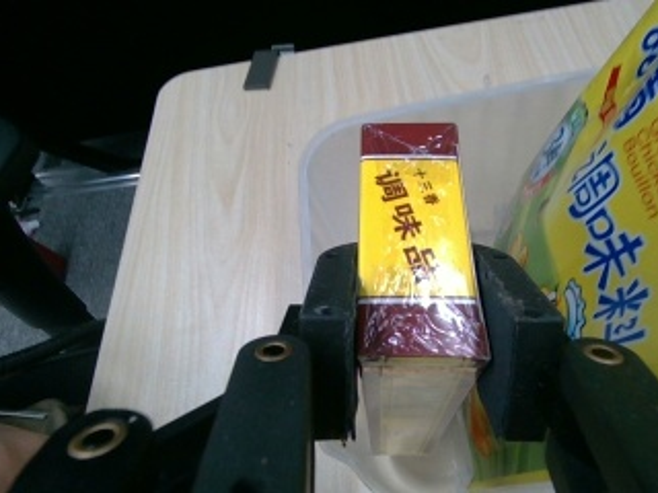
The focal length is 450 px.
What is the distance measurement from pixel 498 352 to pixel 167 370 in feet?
0.69

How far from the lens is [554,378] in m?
0.07

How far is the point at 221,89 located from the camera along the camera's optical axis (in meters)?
0.36

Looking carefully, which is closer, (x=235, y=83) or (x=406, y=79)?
(x=406, y=79)

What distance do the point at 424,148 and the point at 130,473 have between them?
91mm

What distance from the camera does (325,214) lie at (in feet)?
0.61

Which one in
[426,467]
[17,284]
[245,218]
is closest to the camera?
[426,467]

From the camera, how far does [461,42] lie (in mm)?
338

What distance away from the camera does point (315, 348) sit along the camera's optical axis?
2.92 inches

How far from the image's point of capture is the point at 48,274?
433mm

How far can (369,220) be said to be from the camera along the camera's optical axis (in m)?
0.10

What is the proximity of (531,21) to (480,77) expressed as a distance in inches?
2.93

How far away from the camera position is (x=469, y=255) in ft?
0.29

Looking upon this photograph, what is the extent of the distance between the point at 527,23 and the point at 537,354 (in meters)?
0.35

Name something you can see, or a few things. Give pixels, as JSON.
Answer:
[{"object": "clear plastic bin", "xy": [330, 155]}]

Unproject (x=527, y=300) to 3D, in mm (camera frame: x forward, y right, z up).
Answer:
(75, 35, -10)

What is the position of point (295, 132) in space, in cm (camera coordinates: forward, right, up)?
(32.1, -2.3, 8.1)

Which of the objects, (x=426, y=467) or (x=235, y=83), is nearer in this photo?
(x=426, y=467)
